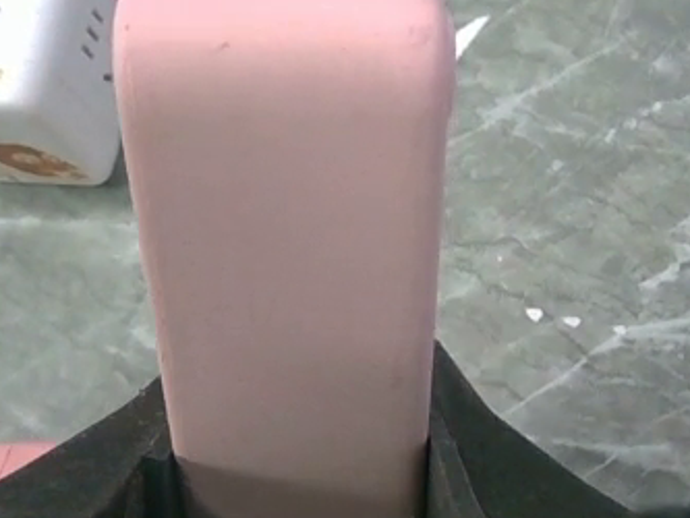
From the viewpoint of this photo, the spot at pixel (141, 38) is 6.9 centimeters away.
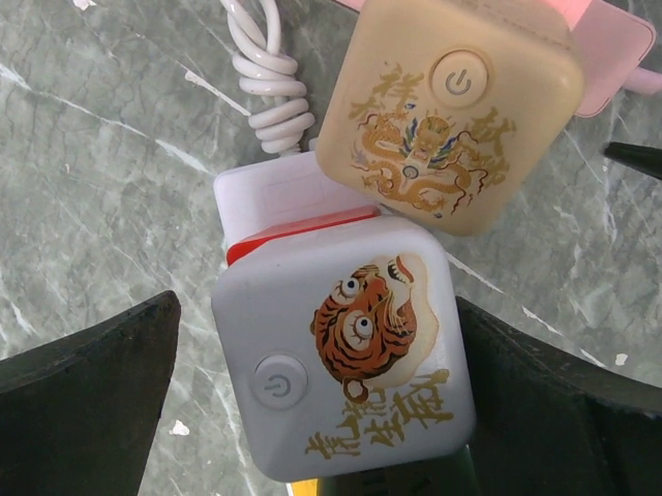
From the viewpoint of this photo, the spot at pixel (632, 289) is 24.0 centimeters away.
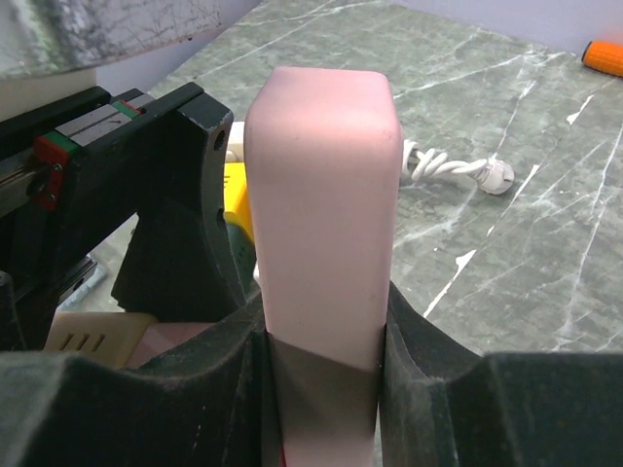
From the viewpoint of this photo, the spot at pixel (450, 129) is 43.3 centimeters away.
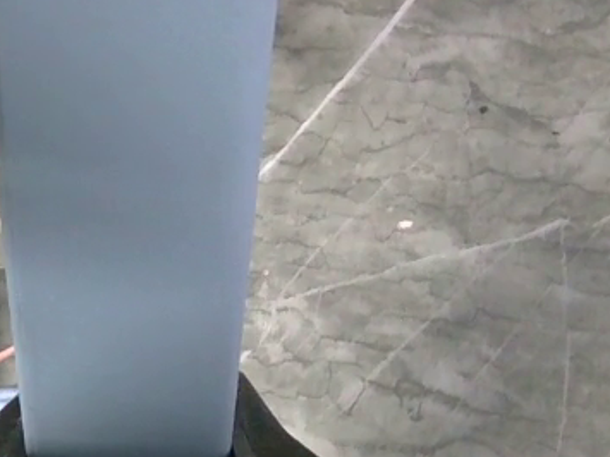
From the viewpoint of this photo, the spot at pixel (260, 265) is 25.9 centimeters away.
